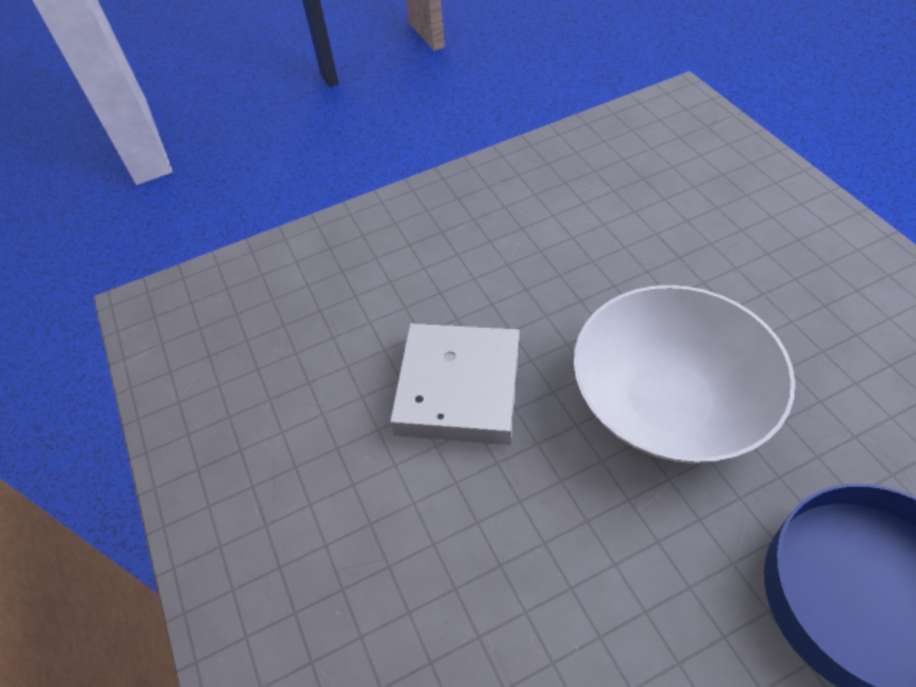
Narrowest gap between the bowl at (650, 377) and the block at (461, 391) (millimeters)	53
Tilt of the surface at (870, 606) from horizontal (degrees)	0
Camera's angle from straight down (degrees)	36
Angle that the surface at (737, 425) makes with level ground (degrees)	40
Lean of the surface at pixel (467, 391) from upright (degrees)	90
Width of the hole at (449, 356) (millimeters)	11
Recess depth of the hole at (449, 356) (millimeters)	3
